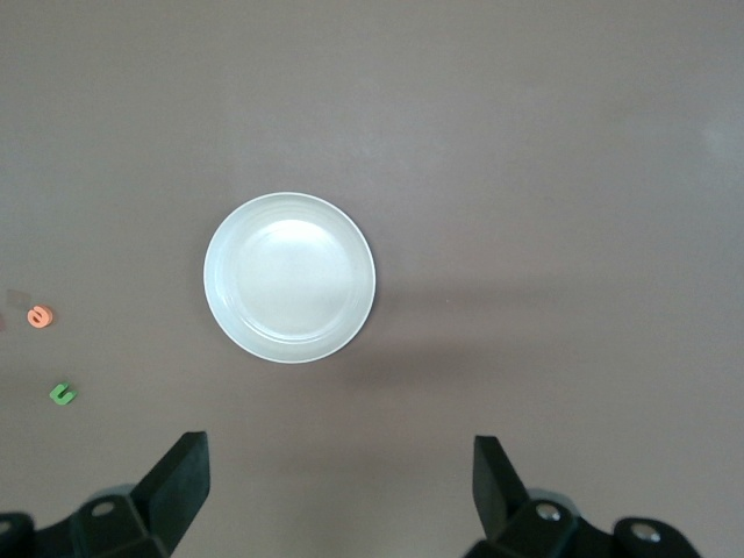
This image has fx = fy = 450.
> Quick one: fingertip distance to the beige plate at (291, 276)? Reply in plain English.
About 38.8 centimeters from the beige plate at (291, 276).
